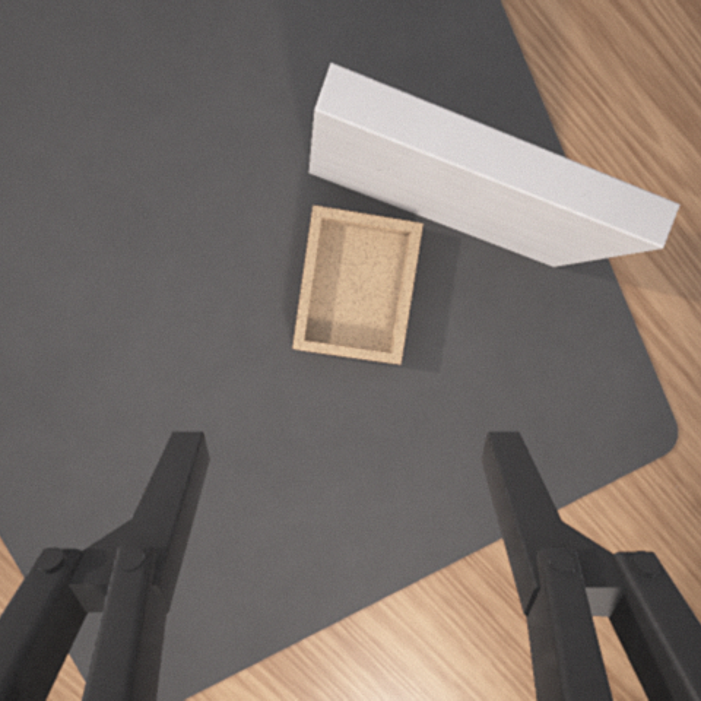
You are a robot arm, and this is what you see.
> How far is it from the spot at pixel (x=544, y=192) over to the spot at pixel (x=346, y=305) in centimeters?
13 cm.
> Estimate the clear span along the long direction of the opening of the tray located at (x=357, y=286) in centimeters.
7 cm.
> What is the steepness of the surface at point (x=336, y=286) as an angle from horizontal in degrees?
0 degrees.
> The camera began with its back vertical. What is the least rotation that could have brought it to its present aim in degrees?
83 degrees.
